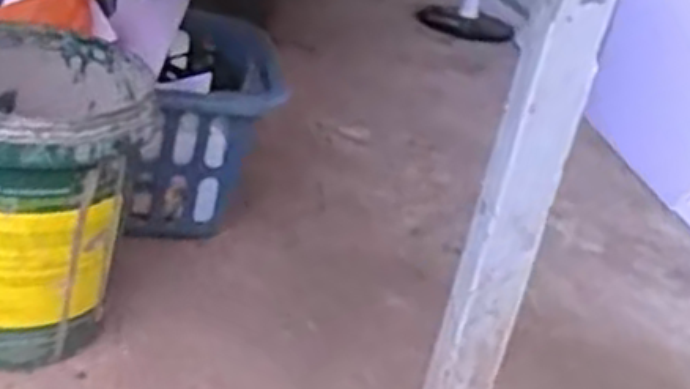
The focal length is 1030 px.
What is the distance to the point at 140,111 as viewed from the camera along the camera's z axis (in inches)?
42.52

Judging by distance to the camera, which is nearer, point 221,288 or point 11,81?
point 11,81

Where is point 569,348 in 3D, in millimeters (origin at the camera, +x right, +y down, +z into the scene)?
(311, 214, 1465)

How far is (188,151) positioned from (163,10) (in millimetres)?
266

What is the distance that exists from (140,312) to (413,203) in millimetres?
640

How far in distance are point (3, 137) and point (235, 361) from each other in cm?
42.3

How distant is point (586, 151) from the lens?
2.072 metres

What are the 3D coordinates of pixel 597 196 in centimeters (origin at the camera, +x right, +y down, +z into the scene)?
(46.8, 0.2, 195.2)

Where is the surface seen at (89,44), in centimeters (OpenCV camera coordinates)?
(-31.4, -18.4, 124.4)

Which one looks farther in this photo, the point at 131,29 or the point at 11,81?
the point at 131,29

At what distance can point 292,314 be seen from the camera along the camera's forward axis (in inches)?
55.43

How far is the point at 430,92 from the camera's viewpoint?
2.406 metres

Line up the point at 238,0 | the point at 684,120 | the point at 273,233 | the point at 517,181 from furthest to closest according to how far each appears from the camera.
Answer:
1. the point at 238,0
2. the point at 684,120
3. the point at 273,233
4. the point at 517,181

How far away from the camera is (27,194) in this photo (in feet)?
3.430

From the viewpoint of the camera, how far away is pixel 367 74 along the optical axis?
2.342m

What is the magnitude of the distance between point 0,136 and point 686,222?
4.449 ft

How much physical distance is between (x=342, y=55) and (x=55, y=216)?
4.531 ft

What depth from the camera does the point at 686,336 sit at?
158.3 cm

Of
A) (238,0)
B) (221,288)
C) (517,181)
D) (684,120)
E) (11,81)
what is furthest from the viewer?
(238,0)

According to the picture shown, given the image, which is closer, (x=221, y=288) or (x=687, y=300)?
(x=221, y=288)

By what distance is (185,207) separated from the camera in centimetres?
146.5

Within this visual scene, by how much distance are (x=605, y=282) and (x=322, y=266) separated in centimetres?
46.5

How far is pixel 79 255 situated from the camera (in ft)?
3.687
